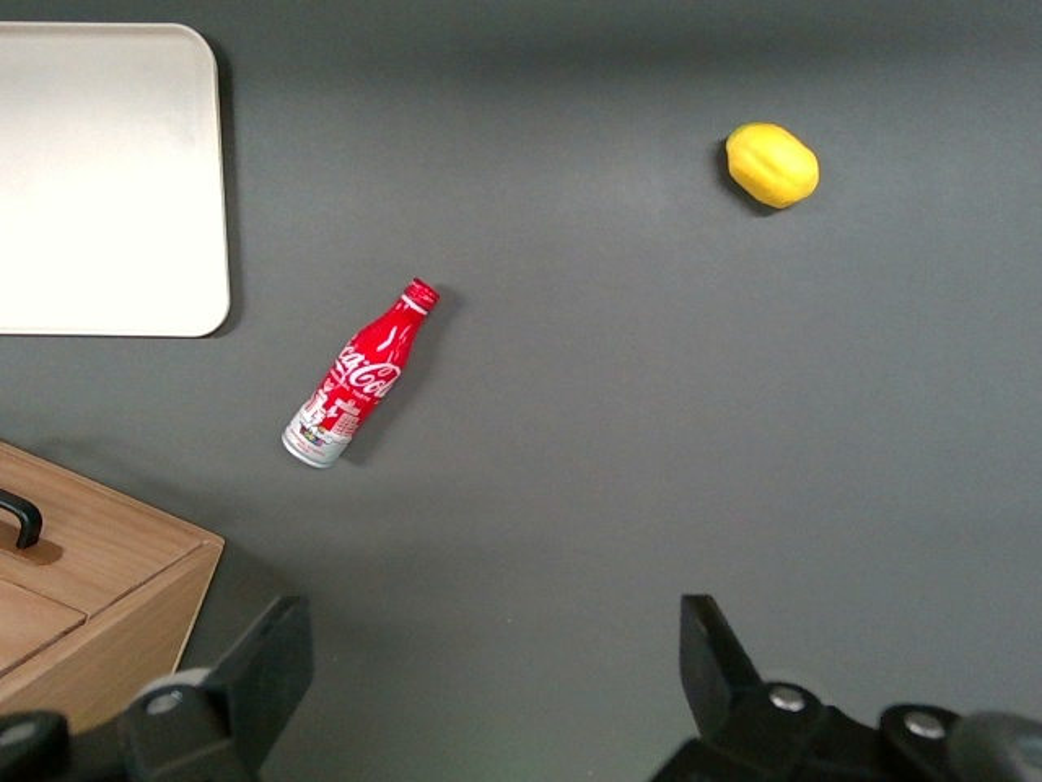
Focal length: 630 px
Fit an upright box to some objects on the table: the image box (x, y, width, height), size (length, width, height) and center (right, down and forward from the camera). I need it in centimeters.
red coca-cola bottle: [282, 279, 158, 189], [18.3, 5.0, 5.3], [-13.3, -1.6, 55.4] cm

